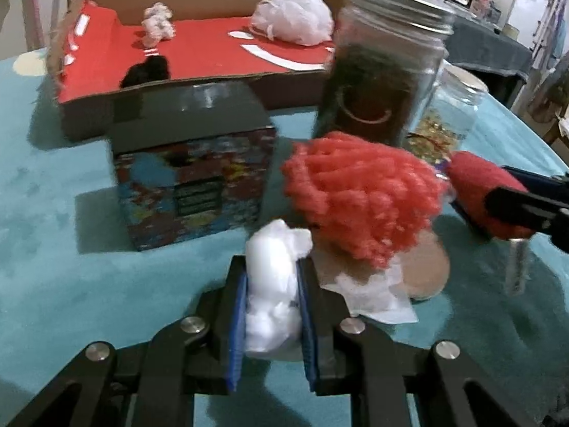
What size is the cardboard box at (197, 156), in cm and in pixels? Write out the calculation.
Actual size ≈ 6.5 cm
Endpoints: (116, 176), (275, 139)
Size in pixels = √((275 − 116)² + (176 − 139)²) = 163 px
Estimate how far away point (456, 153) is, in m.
0.161
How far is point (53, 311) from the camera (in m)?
0.112
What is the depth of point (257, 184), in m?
0.146
